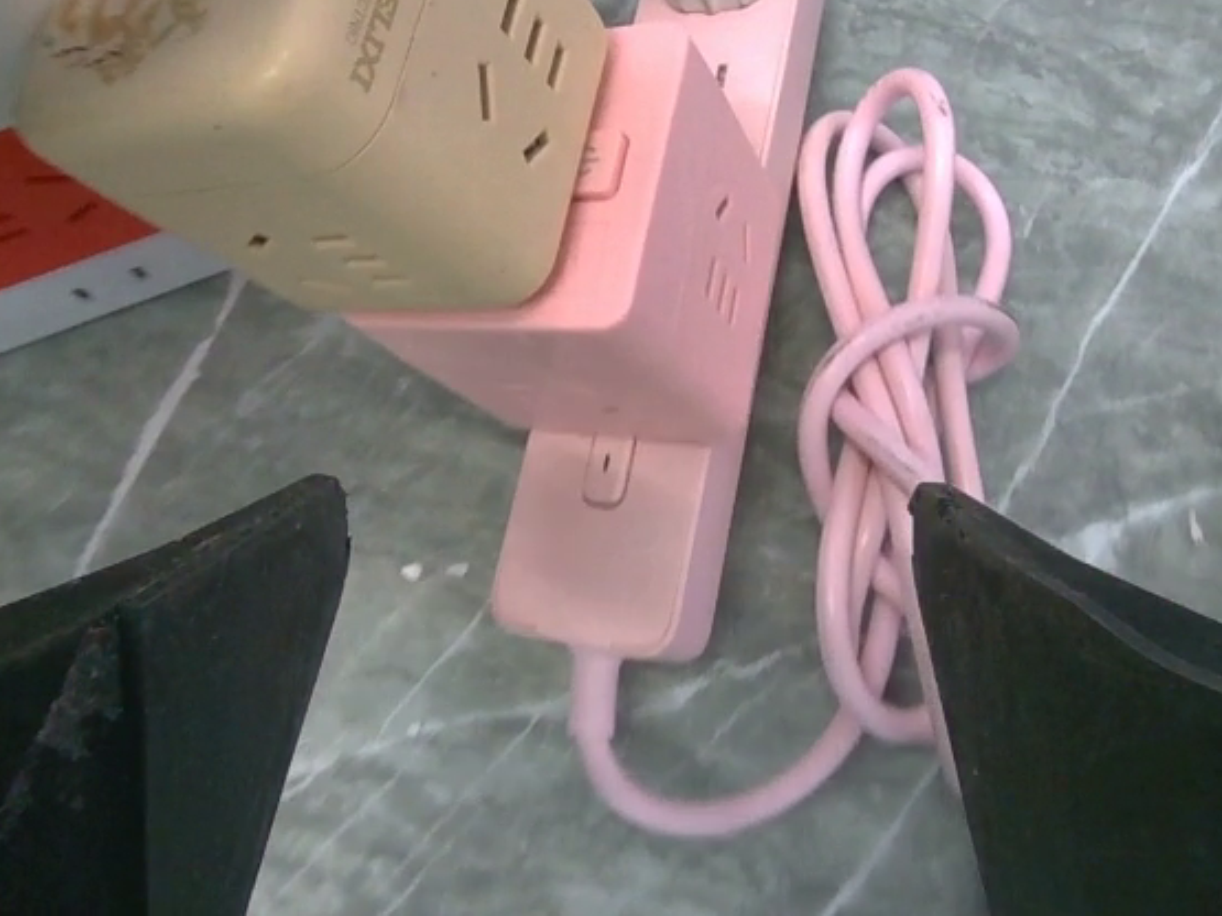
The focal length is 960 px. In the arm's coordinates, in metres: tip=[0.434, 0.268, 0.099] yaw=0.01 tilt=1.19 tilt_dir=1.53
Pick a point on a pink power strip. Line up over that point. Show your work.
Pink power strip: at (608, 366)
Spot straight below the gripper: (605, 550)
Gap right in the image: about -0.003 m
Gap up in the image: about 0.026 m
Image right, in the arm's axes = (cos(yaw), sin(yaw)) = (cos(0.01), sin(0.01)) = (1.000, 0.010)
Image up, in the arm's axes = (-sin(yaw), cos(yaw)) = (-0.010, 1.000)
Move = gap right * image right + gap up * image up = -0.003 * (1.000, 0.010) + 0.026 * (-0.010, 1.000) = (-0.003, 0.026) m
New position = tip + move = (0.434, 0.268) + (-0.003, 0.026) = (0.431, 0.294) m
Distance to move = sqrt((-0.003)^2 + 0.026^2) = 0.026 m
Lined up before moving (within 0.02 m)? 0.026 >= 0.02, so no
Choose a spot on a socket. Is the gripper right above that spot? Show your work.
Socket: at (318, 67)
Spot straight below the gripper: (605, 550)
Gap right in the image: about -0.040 m
Gap up in the image: about 0.039 m
Image right, in the arm's axes = (cos(yaw), sin(yaw)) = (cos(0.01), sin(0.01)) = (1.000, 0.010)
Image up, in the arm's axes = (-sin(yaw), cos(yaw)) = (-0.010, 1.000)
Move = gap right * image right + gap up * image up = -0.040 * (1.000, 0.010) + 0.039 * (-0.010, 1.000) = (-0.040, 0.039) m
New position = tip + move = (0.434, 0.268) + (-0.040, 0.039) = (0.394, 0.307) m
Distance to move = sqrt((-0.040)^2 + 0.039^2) = 0.056 m
Lined up (within 0.02 m)? 0.056 >= 0.02, so no
